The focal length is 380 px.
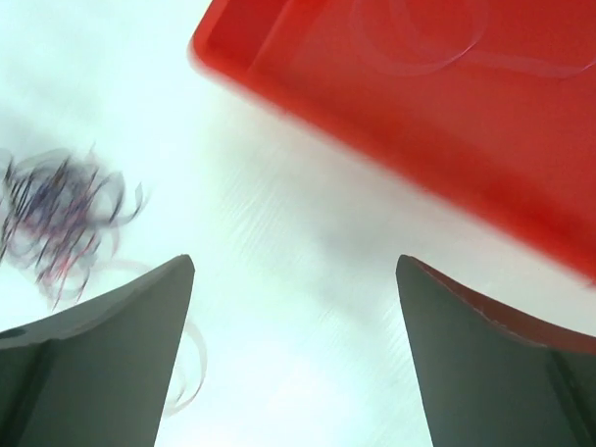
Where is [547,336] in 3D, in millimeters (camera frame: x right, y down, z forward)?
(50, 22, 75)

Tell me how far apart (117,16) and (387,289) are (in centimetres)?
41.9

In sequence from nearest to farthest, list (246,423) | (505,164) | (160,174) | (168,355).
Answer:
1. (168,355)
2. (505,164)
3. (246,423)
4. (160,174)

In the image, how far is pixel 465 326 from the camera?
0.299ft

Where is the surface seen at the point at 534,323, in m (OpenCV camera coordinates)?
(0.053, 0.022, 0.084)

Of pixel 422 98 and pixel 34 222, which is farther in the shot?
pixel 34 222

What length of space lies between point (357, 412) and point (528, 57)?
355 mm

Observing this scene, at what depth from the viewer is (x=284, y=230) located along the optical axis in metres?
0.376

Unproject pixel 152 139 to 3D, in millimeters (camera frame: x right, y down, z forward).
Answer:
(-156, -91, 407)

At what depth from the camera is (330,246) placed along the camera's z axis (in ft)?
1.205

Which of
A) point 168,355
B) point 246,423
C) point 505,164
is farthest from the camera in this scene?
point 246,423

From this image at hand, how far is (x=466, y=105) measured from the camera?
13.42 inches

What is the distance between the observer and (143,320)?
0.339ft

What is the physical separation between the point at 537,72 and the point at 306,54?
8.21 inches

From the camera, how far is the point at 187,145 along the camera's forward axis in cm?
39.9

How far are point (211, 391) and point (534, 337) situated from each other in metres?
0.361

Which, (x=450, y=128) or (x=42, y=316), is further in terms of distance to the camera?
(x=42, y=316)

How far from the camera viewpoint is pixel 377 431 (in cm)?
34.8

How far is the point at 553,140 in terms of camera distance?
325 mm

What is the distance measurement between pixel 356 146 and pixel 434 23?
0.163 metres

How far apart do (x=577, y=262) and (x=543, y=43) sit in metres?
0.194

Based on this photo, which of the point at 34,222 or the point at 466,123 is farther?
the point at 34,222

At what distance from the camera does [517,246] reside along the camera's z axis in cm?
33.9
